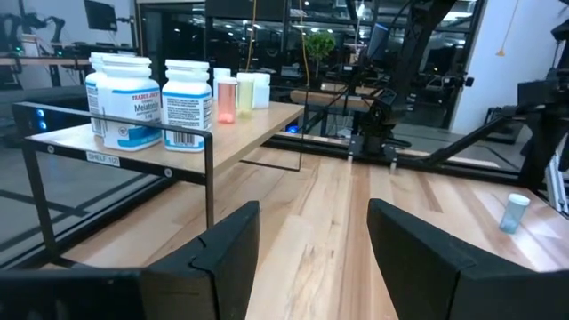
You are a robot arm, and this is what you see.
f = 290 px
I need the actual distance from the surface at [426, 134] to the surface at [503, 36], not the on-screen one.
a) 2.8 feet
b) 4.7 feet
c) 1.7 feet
b
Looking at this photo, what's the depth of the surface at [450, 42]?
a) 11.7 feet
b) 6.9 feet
a
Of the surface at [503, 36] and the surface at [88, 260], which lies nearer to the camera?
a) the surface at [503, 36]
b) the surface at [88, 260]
b
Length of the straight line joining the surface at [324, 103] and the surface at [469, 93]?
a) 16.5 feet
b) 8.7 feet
b
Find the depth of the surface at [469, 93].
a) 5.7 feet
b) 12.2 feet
b
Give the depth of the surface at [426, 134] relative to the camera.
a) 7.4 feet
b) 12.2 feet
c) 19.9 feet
b
